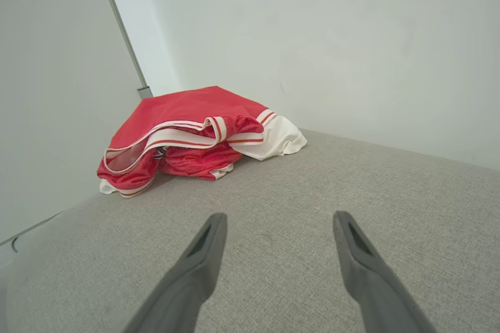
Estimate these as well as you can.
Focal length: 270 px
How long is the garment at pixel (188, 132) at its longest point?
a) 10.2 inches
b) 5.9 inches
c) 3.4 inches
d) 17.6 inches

a

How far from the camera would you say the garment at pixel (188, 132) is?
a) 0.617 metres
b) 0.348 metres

b

